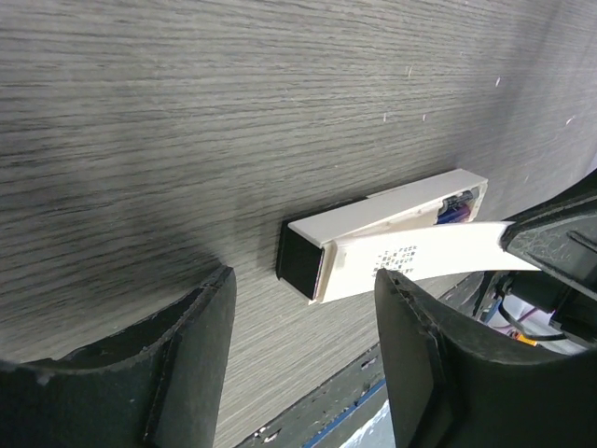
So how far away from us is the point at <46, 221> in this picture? 100 millimetres.
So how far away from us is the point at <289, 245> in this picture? 161 millimetres.
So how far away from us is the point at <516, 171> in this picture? 355 millimetres.
